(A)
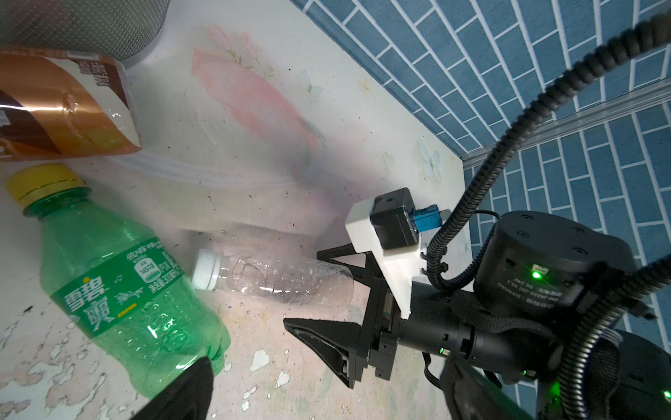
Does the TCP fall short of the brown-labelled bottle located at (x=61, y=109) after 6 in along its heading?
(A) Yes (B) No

(B)

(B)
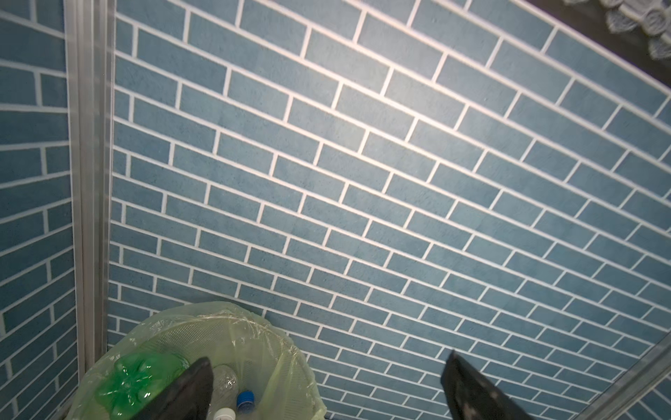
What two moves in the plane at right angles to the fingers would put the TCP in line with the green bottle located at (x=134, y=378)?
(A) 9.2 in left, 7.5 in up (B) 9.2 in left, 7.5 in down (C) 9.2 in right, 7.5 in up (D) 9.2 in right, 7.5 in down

(B)

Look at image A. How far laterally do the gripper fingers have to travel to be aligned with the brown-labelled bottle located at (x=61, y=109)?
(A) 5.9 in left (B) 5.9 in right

(A)

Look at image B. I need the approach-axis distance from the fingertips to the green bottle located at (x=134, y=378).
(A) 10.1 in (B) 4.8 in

(B)

